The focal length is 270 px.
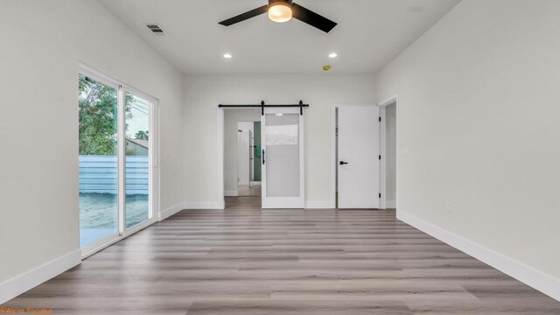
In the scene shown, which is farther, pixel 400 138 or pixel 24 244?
pixel 400 138

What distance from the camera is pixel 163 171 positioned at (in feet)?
15.0

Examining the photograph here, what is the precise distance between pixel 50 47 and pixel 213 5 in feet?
5.21

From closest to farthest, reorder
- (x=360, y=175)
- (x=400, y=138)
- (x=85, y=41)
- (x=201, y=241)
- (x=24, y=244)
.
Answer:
(x=24, y=244) → (x=85, y=41) → (x=201, y=241) → (x=400, y=138) → (x=360, y=175)

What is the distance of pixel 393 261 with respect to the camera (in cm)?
265

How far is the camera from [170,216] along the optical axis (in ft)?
15.6

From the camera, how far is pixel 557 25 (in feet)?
6.47

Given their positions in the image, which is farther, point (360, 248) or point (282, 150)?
point (282, 150)

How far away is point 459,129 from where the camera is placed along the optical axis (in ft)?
9.82

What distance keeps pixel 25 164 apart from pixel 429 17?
434 cm

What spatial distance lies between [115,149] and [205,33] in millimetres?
1907

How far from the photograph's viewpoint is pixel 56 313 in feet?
5.88

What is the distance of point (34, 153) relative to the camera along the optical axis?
7.07ft

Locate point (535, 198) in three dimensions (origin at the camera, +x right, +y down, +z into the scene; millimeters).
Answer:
(2028, 324, 2139)

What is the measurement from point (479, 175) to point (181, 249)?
10.7 feet

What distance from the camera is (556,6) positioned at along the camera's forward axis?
6.49 feet

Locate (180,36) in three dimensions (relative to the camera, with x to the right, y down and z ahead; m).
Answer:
(-1.37, -1.68, 3.72)

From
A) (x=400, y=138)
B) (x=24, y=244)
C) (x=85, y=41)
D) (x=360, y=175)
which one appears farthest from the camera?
(x=360, y=175)

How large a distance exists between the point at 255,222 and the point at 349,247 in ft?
5.61

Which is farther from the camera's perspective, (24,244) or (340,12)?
(340,12)

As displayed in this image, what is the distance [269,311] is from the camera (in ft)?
5.89

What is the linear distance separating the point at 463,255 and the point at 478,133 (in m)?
1.28

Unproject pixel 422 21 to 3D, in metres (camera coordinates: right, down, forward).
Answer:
(1.78, -1.70, 3.36)
